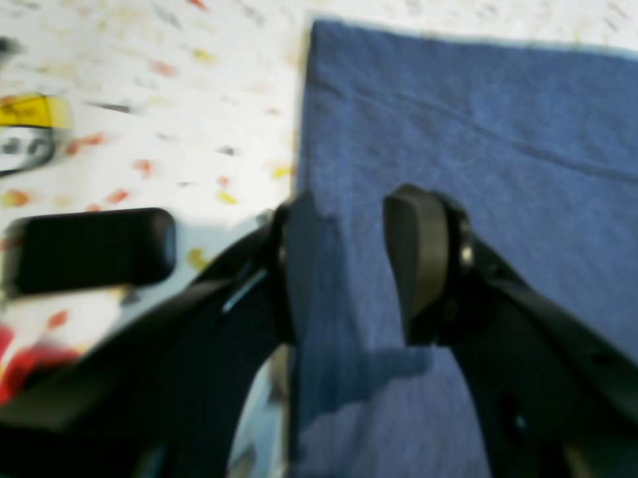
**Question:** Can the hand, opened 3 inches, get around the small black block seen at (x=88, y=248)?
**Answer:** yes

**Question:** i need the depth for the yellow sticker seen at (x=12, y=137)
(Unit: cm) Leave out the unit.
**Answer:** 19.1

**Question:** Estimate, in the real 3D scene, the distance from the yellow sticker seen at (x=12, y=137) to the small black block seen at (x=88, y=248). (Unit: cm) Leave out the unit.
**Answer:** 8.3

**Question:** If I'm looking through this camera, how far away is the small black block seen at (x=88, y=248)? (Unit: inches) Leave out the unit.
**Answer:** 6.9

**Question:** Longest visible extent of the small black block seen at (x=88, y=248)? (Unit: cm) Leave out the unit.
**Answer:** 7.9

